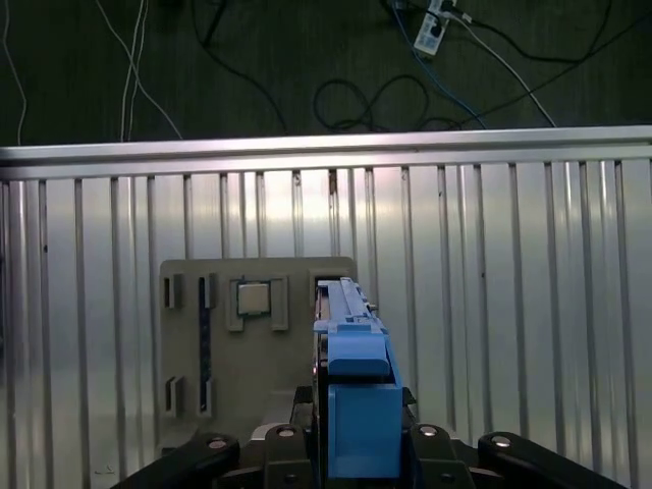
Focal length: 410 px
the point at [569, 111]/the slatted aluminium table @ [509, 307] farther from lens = point at [569, 111]
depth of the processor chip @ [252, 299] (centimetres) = 42.2
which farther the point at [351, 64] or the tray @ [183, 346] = point at [351, 64]
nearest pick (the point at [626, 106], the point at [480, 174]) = point at [480, 174]
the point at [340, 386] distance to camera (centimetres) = 11.3
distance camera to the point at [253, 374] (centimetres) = 42.9
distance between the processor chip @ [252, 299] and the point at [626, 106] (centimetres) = 149.7
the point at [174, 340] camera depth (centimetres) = 42.9
